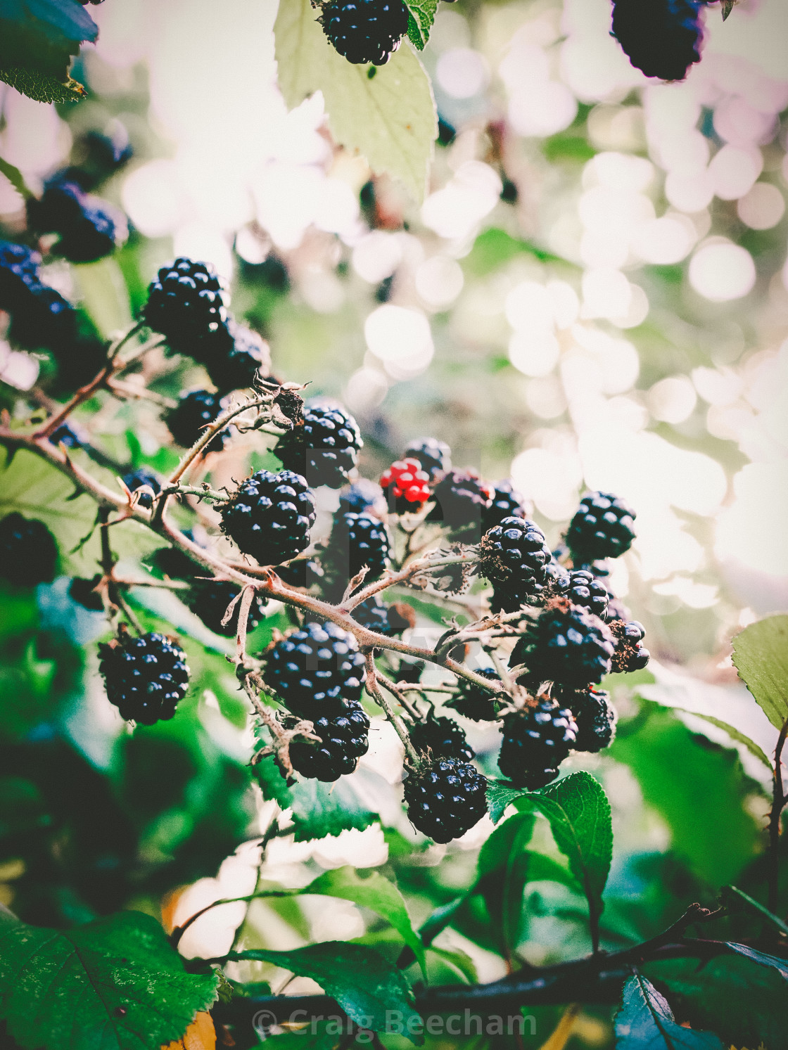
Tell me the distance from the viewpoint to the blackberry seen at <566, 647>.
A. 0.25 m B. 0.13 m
B.
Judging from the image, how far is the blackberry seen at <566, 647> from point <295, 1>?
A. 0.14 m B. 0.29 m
A.
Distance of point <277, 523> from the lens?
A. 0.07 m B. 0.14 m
B.
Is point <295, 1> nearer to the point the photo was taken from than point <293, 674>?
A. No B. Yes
A.
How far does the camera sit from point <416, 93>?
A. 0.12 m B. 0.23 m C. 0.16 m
C.
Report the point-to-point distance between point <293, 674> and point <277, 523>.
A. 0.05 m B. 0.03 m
B.
